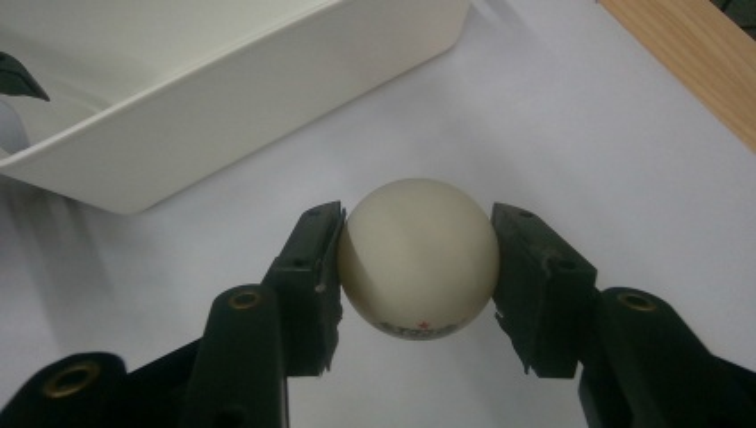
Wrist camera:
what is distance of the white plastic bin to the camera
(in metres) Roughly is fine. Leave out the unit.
0.17

